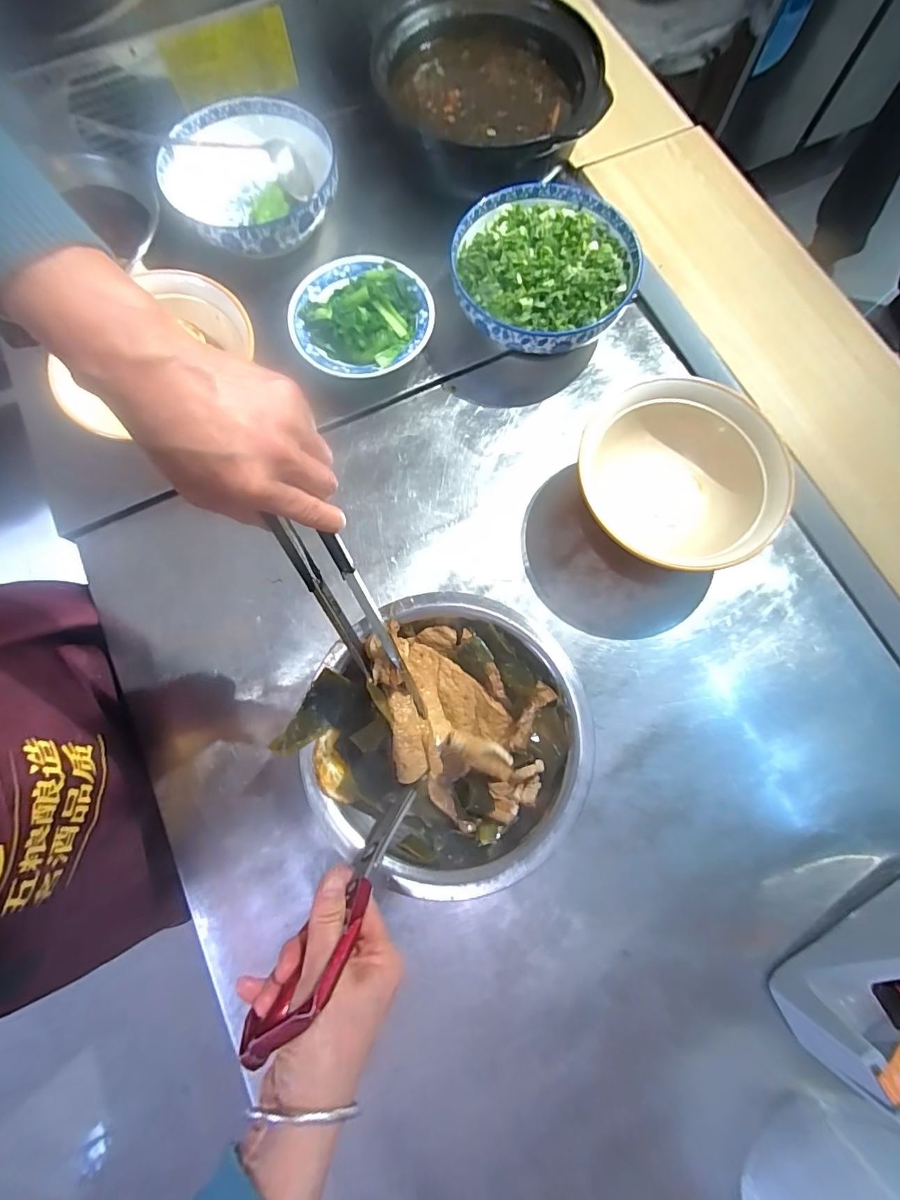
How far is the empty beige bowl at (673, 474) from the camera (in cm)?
50.6
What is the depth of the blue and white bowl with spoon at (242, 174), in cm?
61.4
